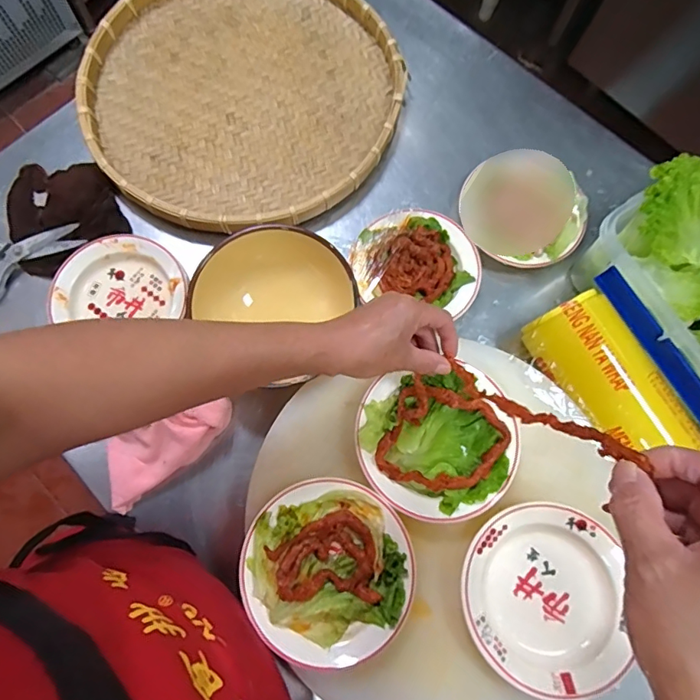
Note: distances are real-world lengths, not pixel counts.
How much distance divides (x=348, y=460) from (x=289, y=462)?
6.1 cm

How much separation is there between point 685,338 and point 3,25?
1675 mm

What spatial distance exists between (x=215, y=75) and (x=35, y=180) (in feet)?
0.922

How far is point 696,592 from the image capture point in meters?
0.221

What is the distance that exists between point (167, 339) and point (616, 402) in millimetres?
433

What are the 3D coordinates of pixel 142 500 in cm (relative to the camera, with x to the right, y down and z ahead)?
(-23.1, 16.6, 53.4)

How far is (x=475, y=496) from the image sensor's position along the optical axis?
0.470 m

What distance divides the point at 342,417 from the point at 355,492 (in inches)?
3.13

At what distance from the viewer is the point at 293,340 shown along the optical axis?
36.8 centimetres

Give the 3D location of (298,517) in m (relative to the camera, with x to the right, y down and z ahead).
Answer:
(-0.050, 0.155, 0.458)

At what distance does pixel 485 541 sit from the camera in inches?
18.29

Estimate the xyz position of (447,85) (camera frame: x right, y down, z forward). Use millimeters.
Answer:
(133, -369, 674)

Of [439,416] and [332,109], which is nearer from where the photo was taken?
[439,416]

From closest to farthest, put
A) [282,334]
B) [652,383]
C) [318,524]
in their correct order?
[282,334] → [318,524] → [652,383]

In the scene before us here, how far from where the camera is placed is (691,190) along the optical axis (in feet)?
1.723

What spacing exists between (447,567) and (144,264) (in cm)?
47.1

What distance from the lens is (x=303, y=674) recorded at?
1.508ft

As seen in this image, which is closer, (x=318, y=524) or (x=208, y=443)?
(x=318, y=524)

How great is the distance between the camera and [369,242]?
59.0 cm

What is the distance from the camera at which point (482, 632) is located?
0.448 meters

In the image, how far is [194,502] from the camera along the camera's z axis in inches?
21.48

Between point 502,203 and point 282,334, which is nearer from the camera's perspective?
point 282,334

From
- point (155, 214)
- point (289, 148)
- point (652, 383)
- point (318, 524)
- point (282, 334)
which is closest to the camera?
point (282, 334)
